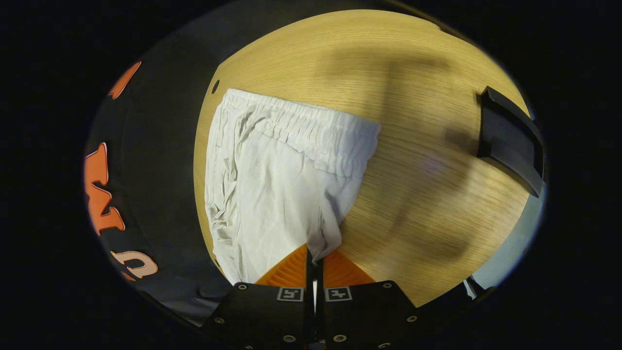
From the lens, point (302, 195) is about fifteen centimetres away.
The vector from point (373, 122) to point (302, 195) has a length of ten centimetres.
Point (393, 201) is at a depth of eleven centimetres.
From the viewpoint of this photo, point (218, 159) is twenty-seven centimetres away.
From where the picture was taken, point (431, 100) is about eight centimetres away.
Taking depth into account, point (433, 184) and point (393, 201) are four centimetres apart.
